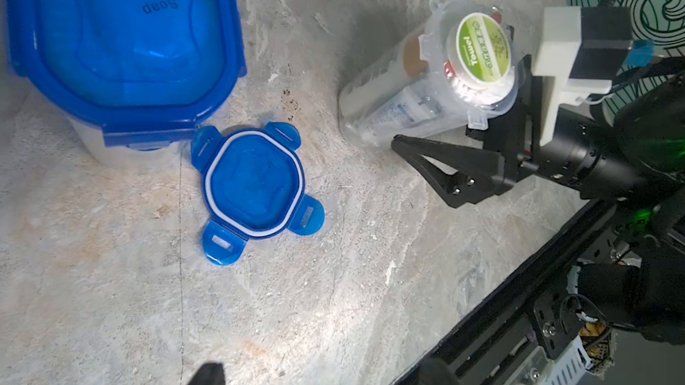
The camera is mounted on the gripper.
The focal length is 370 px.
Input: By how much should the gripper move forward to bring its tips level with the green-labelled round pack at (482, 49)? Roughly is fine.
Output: 179 millimeters
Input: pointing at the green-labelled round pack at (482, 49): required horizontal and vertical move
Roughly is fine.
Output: 104 millimeters to the right, 44 millimeters up
